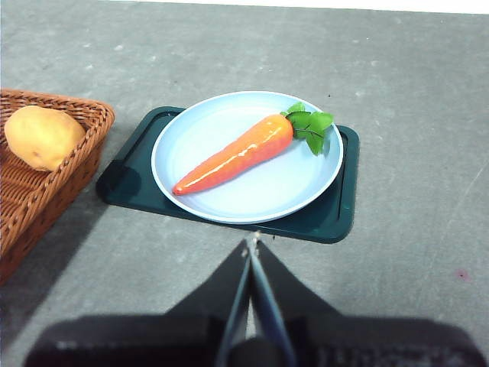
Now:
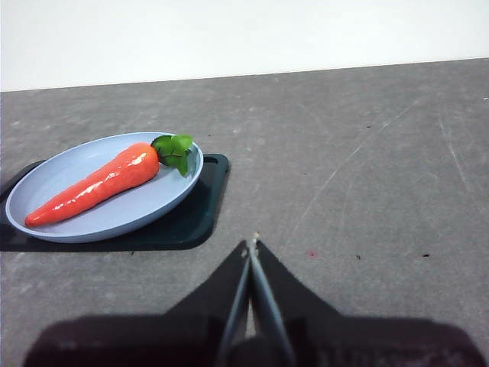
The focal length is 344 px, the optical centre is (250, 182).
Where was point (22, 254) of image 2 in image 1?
[168, 218]
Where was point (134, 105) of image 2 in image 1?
[239, 40]
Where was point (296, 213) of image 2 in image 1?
[440, 220]
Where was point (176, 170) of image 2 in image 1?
[304, 143]
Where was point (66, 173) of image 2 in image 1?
[194, 132]
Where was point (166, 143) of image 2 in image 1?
[303, 118]
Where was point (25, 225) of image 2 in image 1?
[172, 193]
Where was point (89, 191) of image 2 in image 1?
[229, 163]
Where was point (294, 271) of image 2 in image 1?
[444, 292]
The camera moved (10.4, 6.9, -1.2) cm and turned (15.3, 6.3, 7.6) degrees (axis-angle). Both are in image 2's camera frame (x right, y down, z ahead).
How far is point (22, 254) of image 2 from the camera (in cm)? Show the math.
Same point in image 1: (168, 218)
Lens distortion: small
With the camera's turn undone = (168, 218) rotated by (-15.3, -6.3, -7.6) degrees = (132, 334)
Disparity in x = 132 - 22 = 110 px
Pixels from centre = 132 - 250 = -118 px
Depth = (focal length × move right - pixels from centre × move ahead) / disparity = (344 × 10.4 - (-118) × (-1.2)) / 110 = (3577.6 - 141.6) / 110 = 3436 / 110 = 31.2 cm
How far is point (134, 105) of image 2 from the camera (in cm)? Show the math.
Same point in image 1: (239, 40)
Lens distortion: small
With the camera's turn undone = (239, 40) rotated by (-15.3, -6.3, -7.6) degrees = (191, 143)
Disparity in x = 191 - 134 = 57 px
Pixels from centre = 191 - 250 = -59 px
Depth = (focal length × move right - pixels from centre × move ahead) / disparity = (344 × 10.4 - (-59) × (-1.2)) / 57 = (3577.6 - 70.8) / 57 = 3506.8 / 57 = 61.5 cm
